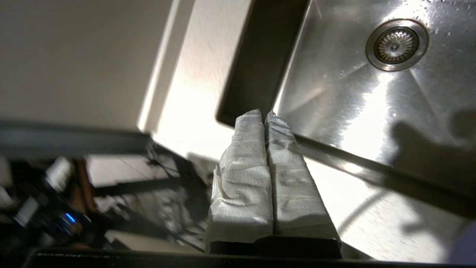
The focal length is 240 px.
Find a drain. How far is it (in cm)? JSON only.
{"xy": [397, 42], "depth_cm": 52.5}
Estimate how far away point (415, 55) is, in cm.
50.5
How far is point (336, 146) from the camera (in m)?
0.578
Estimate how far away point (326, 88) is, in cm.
59.3
